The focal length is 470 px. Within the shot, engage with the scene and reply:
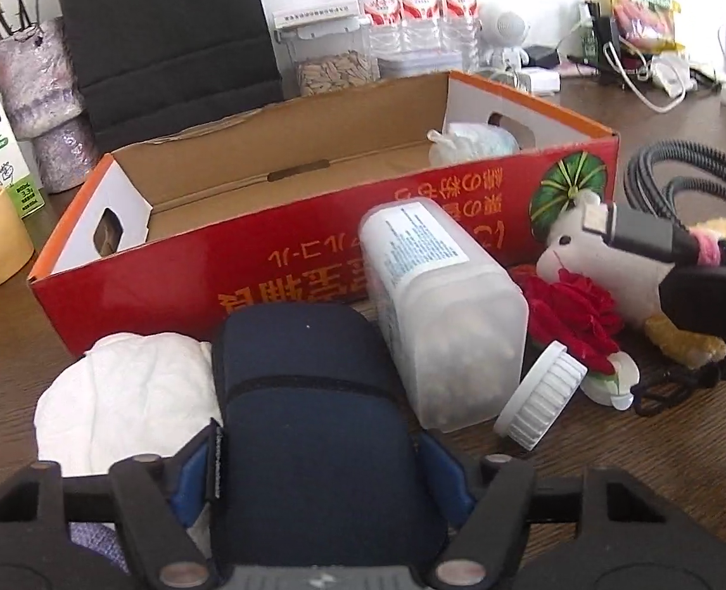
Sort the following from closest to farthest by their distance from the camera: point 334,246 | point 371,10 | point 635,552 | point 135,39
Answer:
point 635,552
point 334,246
point 135,39
point 371,10

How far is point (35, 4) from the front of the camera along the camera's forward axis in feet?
1.512

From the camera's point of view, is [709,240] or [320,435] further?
[320,435]

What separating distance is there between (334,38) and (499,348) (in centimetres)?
51.4

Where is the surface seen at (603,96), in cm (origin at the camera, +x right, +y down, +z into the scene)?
(35.3, -29.0, 58.1)

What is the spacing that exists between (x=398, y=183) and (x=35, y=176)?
2.019ft

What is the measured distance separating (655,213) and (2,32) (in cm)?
69.6

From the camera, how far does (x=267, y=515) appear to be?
112 mm

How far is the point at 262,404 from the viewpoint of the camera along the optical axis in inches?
5.67

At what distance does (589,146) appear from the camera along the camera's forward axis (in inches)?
9.18

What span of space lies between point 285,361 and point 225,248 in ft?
0.229

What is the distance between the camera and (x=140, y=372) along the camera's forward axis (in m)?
0.177

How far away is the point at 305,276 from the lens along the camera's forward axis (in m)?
0.228

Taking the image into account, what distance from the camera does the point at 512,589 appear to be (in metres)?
0.053

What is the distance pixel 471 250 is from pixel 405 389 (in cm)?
5.8

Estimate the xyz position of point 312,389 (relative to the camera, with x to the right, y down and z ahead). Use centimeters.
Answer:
(-1.6, 3.1, 15.1)

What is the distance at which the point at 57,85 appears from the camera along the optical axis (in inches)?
18.67

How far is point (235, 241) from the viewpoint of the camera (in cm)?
20.5

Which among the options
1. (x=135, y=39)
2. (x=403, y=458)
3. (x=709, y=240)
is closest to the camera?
(x=709, y=240)

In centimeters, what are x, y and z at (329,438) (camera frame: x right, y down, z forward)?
(-0.9, 4.2, 13.3)

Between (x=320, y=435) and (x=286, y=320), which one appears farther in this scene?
(x=286, y=320)

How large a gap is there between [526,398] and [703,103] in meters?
0.729

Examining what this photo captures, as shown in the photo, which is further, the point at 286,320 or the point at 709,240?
the point at 286,320
